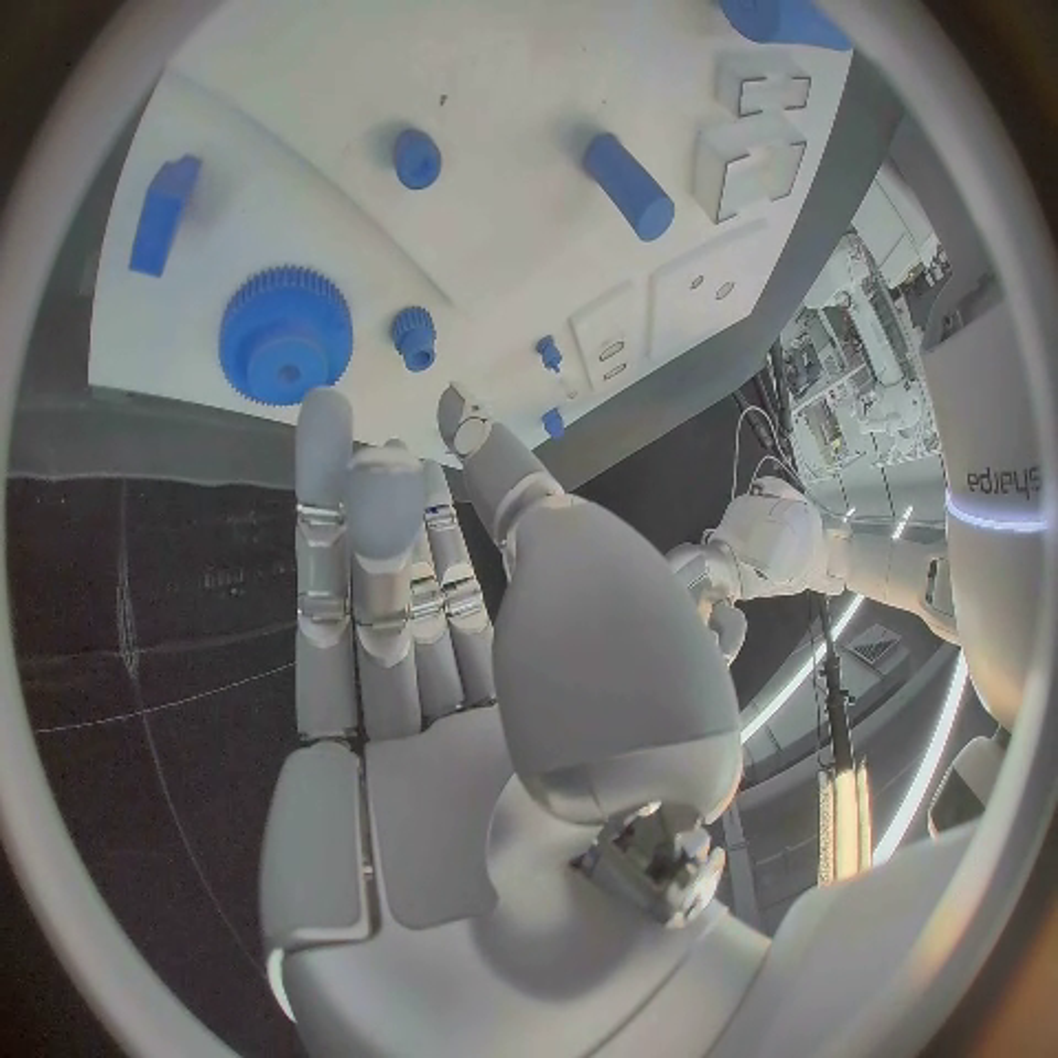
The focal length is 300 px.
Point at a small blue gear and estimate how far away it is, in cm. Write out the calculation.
Position in the image: (413, 338)
Opposite edges: (413, 307), (413, 371)
Apparent size = 371 - 307 = 64 px
Actual size ~ 2.7 cm
Depth = focal length * actual size / apparent size = 300 * 2.7 / 64 = 12.7 cm
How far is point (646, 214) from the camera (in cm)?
7.2
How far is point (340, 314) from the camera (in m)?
0.102
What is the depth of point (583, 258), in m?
0.143
